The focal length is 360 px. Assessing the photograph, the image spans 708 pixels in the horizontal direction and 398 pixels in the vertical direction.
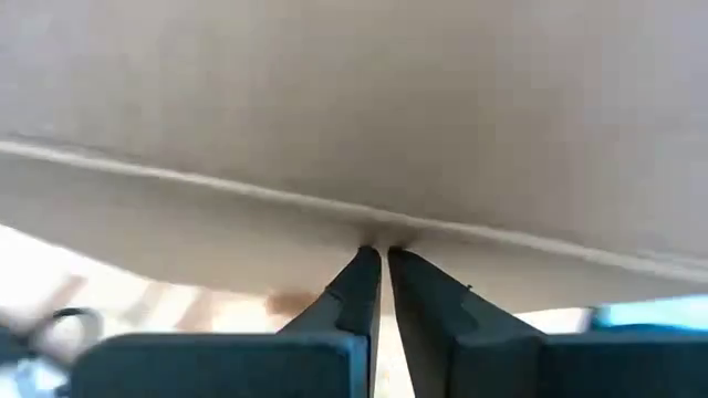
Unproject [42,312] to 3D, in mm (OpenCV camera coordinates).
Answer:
(-278, 97, 313)

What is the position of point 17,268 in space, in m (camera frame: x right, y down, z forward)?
(-0.306, 0.060, 0.319)

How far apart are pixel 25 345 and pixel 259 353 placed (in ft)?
1.302

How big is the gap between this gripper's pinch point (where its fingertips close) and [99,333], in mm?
331

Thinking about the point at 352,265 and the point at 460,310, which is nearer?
the point at 460,310

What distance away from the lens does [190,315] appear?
1.087 ft

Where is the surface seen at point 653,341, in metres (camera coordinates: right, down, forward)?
(0.029, 0.013, 0.034)

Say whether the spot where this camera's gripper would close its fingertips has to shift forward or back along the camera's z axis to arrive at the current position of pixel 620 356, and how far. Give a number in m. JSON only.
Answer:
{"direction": "back", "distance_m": 0.075}

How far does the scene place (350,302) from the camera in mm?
69

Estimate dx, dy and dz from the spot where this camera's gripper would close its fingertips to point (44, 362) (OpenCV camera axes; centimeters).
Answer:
(-27.4, 11.6, 19.0)

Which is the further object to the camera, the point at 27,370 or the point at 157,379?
the point at 27,370

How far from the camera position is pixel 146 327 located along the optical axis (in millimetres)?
323

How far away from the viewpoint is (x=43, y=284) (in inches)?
12.57

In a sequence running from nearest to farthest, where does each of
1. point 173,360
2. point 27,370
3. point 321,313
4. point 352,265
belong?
point 173,360
point 321,313
point 352,265
point 27,370

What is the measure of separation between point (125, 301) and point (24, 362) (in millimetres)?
82

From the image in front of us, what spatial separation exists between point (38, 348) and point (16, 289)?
0.190ft

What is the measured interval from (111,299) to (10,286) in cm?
8.3

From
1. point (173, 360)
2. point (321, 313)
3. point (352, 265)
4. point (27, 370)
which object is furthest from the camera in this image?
point (27, 370)

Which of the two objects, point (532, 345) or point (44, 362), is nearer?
point (532, 345)

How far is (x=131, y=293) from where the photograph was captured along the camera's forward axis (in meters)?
0.330

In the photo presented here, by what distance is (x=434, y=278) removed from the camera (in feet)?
0.265

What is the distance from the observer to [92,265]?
1.085 ft

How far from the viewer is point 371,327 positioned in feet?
0.203

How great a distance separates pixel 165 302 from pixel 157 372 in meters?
0.346

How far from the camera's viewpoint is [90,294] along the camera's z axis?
1.062ft

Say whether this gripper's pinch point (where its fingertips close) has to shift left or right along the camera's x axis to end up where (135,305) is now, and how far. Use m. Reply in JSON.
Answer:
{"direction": "left", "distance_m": 0.215}

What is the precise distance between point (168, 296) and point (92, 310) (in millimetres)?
65
